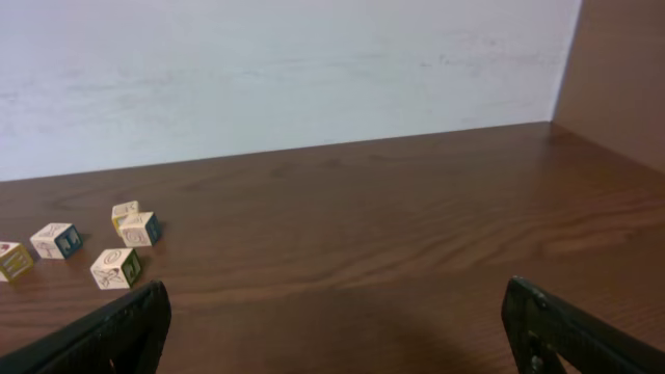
> what depth is the surface at column 298, row 252 at
37.4 centimetres.
> So how far is the surface at column 173, row 121 from the surface at column 572, row 336?
59.7 centimetres.
> I'd like to know how much farther the surface at column 173, row 121 is than the surface at column 60, row 304 from where the camera is.
23.7 centimetres.
> Would you say the surface at column 362, row 160 lies more than 87 centimetres from where the camera is?
No.
